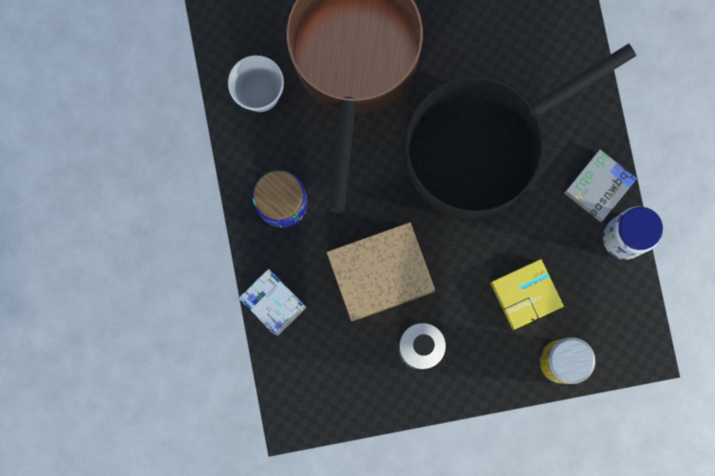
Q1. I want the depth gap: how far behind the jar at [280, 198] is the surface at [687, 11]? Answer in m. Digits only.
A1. 1.03

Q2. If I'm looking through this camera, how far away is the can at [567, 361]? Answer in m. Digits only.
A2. 1.99

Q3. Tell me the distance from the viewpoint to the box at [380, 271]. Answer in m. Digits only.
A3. 2.08

